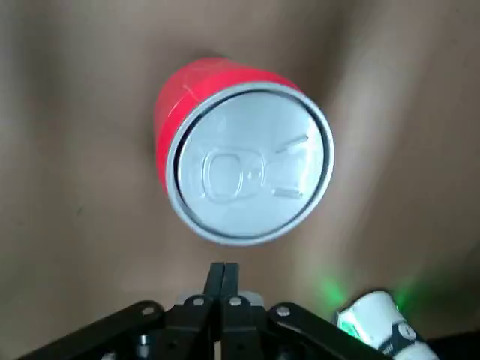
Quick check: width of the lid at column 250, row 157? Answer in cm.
About 14.4 cm, judging by the image.

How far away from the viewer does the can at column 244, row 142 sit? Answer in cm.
Depth: 26.6 cm.

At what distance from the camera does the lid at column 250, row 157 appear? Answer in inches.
Roughly 10.7 in.

